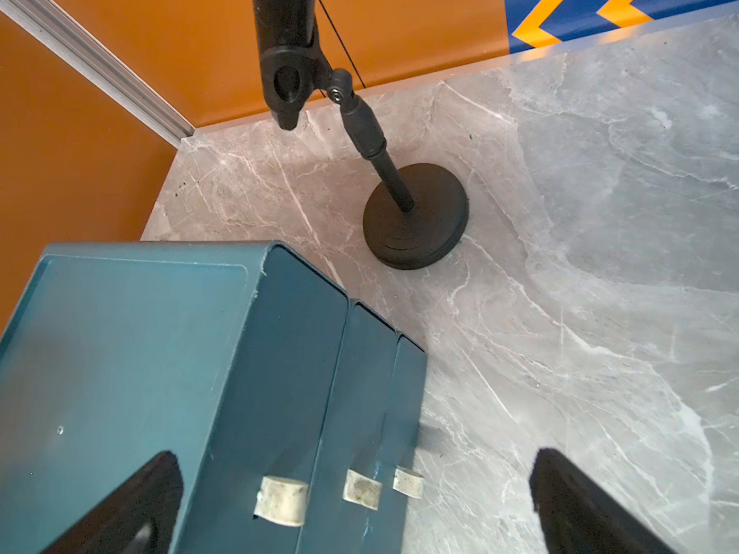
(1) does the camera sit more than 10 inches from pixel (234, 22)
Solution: Yes.
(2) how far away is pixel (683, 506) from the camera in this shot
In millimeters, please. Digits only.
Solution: 234
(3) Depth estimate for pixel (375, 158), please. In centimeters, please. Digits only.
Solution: 30.5
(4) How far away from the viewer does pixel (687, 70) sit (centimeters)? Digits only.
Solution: 32.6
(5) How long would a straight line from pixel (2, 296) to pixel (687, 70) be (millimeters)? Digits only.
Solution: 847
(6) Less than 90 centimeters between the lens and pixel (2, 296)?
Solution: Yes.
